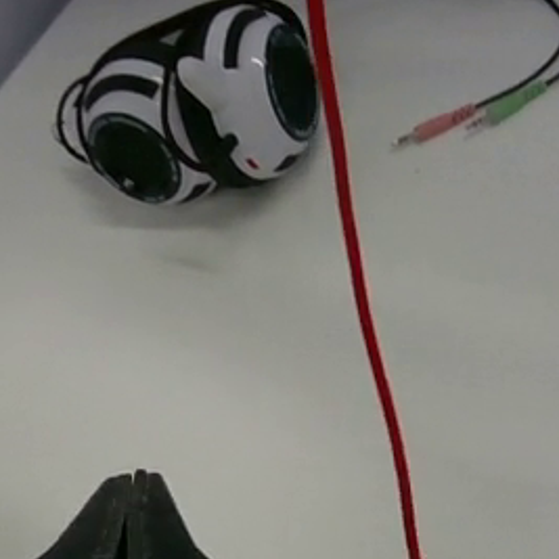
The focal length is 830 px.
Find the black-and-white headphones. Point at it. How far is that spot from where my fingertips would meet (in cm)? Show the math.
Where the fingertips would meet: at (134, 494), depth: about 14.9 cm
Black-and-white headphones: at (197, 103), depth: about 45.2 cm
Ahead = object depth - fingertip depth = 45.2 - 14.9 = 30.3 cm
Right of the fingertips: about 2.4 cm
Down from the fingertips: about -17.4 cm
Straight-line distance = sqrt(ahead^2 + right^2 + down^2) = sqrt(30.3^2 + 2.4^2 + (-17.4)^2) = 35.0 cm
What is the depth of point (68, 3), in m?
0.851
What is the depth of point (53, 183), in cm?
62.6
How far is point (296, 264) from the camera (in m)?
0.465
